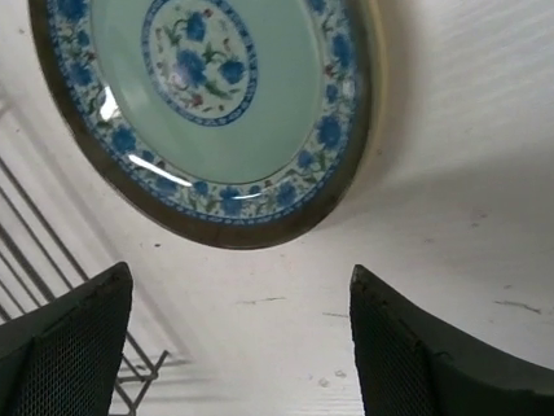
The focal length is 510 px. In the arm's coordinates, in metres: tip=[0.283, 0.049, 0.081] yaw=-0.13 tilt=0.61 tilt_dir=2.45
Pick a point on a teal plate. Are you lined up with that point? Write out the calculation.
Teal plate: pixel (198, 30)
Where the gripper would land if it went straight down: (319, 196)
Error right in the image ≈ -0.057 m
Error up in the image ≈ 0.052 m
Image right, in the arm's axes = (cos(yaw), sin(yaw)) = (cos(-0.13), sin(-0.13)) = (0.992, -0.130)
Image up, in the arm's axes = (-sin(yaw), cos(yaw)) = (0.130, 0.992)
Move = error right × image right + error up × image up = -0.057 × (0.992, -0.130) + 0.052 × (0.130, 0.992) = (-0.050, 0.059) m
New position = tip + move = (0.283, 0.049) + (-0.050, 0.059) = (0.233, 0.108) m
Length of the move = √((-0.050)² + 0.059²) = 0.077 m
Lined up (within 0.02 m)? 0.077 ≥ 0.02, so no
